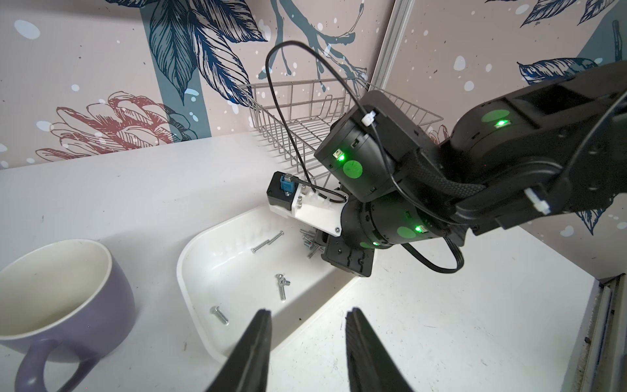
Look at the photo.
Q1. Need depth of the screw at pixel (214, 311) from the camera.
A1. 11.0 in.

Q2. Relative to where the hand is now, is the screw at pixel (214, 311) left or right?
A2. Left.

